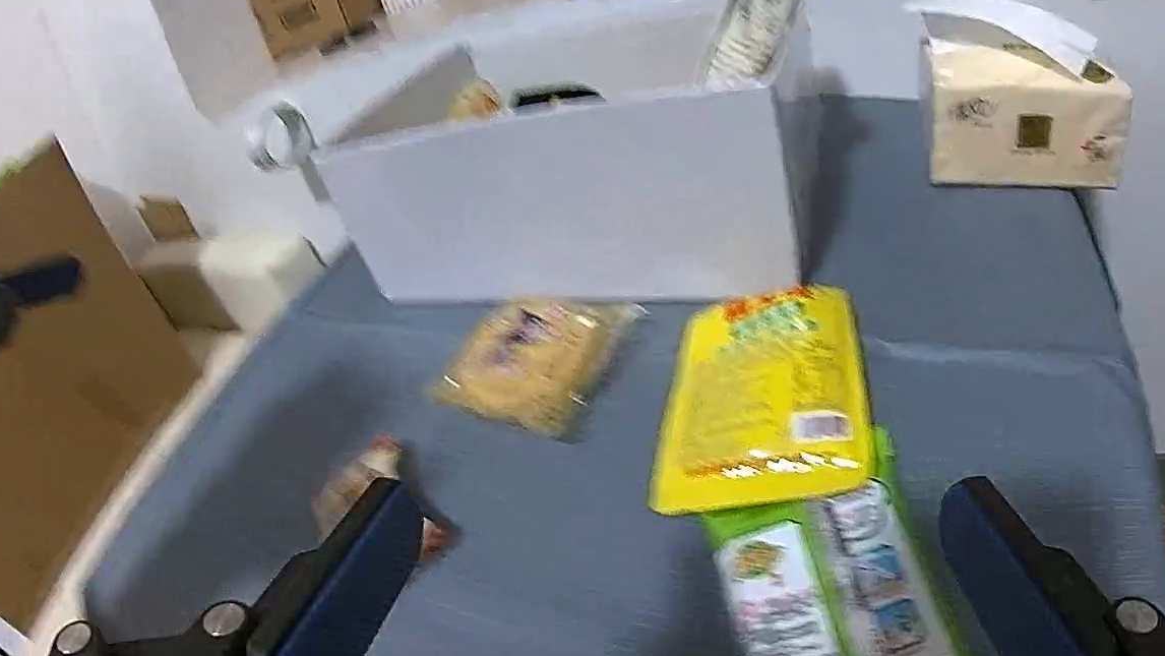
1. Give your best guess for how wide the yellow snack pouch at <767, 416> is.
Around 86 mm.
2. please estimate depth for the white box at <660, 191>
Around 294 mm.
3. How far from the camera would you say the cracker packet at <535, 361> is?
Around 298 mm.
